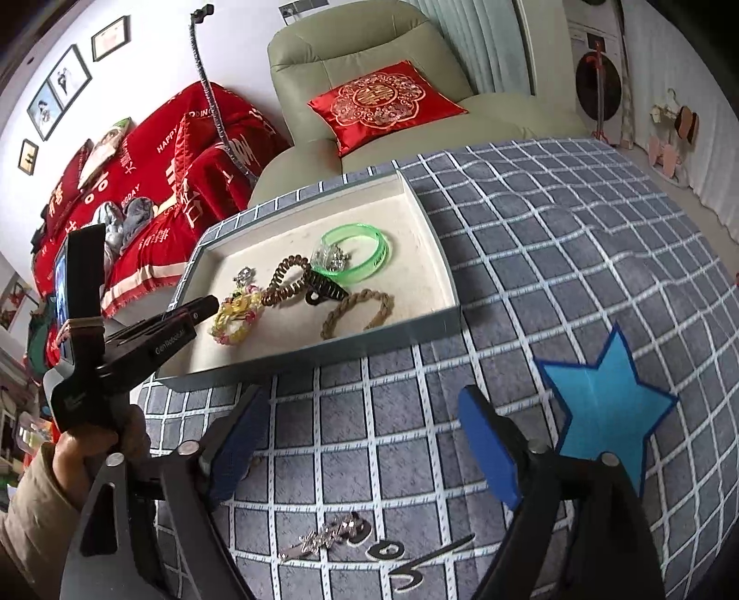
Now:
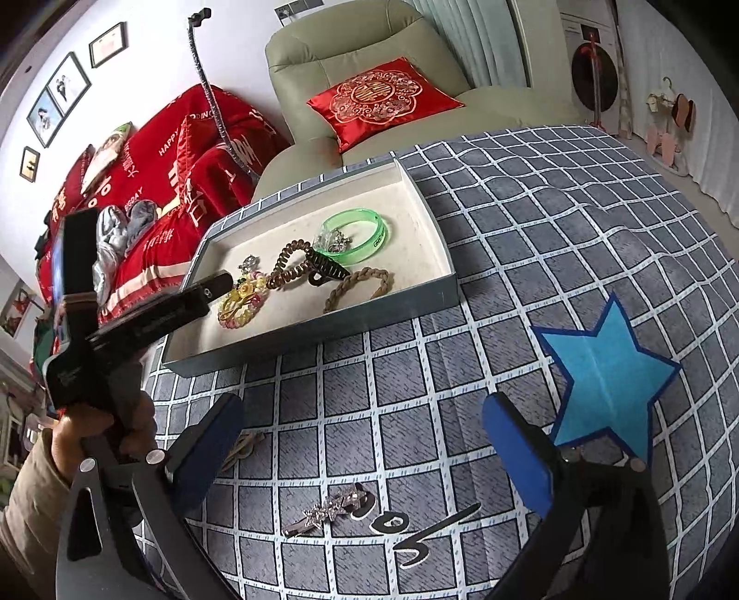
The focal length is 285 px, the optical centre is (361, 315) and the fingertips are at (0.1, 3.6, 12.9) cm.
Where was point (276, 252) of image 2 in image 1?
[273, 267]
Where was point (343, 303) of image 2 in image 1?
[341, 326]
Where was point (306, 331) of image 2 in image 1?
[303, 355]
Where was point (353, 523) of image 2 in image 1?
[349, 549]
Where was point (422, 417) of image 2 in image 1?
[420, 449]
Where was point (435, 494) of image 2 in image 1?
[431, 525]
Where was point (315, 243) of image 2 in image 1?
[313, 260]
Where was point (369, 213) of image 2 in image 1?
[370, 229]
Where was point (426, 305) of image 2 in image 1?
[427, 333]
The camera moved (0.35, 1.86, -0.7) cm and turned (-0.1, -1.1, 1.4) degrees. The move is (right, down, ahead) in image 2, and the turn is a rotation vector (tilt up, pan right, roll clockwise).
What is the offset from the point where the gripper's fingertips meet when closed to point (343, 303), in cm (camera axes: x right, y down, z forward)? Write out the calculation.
Same point in image 1: (341, 326)
Lens distortion: small
Without the rotation = (341, 326) rotated by (0.1, 1.1, -1.4) degrees = (347, 326)
Parallax in y = 326 − 303 = 23 px
Pixels from centre = 326 − 315 = 11 px
Depth = (focal length × move down − pixels from centre × move ahead) / parallax = (285 × 1.86 − 11 × (-0.7)) / 23 = (530.1 − (-7.7)) / 23 = 537.8 / 23 = 23.4 cm
Right of the camera = (x − centre x) × depth / focal length = (343 − 361) × 23.4 / 285 = -1.5 cm
Down from the camera = (y − centre y) × depth / focal length = (303 − 315) × 23.4 / 285 = -1.0 cm
From the fingertips = (right, down, depth) − fingertips = (-1.5, -1.0, 23.4) − (0.1, 3.6, 12.9) = (-1.6, -4.6, 10.5) cm
Between the fingers? no
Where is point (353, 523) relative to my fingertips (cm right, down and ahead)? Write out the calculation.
Same point in image 1: (349, 549)
Lens distortion: too large to triangulate
Depth ≈ 14.1 cm
Right of the camera ≈ -0.5 cm
Down from the camera ≈ 12.8 cm
From the fingertips = (right, down, depth) − fingertips = (-0.5, 12.8, 14.1) − (0.1, 3.6, 12.9) = (-0.6, 9.2, 1.2) cm
Between the fingers? no
